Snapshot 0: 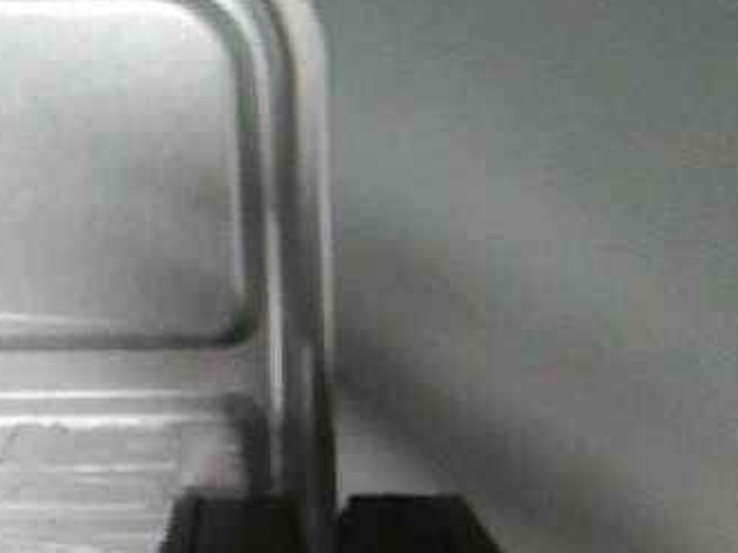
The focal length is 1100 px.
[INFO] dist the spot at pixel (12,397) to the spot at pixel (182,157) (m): 0.03
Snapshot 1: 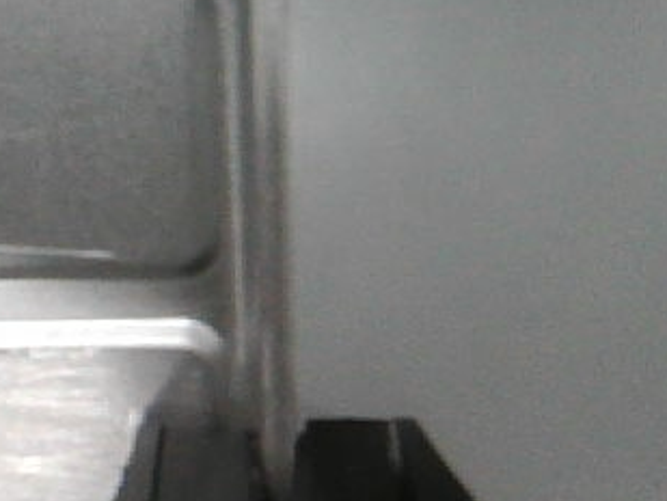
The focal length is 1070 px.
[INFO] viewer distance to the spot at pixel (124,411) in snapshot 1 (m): 0.13
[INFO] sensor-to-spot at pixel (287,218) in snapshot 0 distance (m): 0.12
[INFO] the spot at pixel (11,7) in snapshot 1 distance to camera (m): 0.11
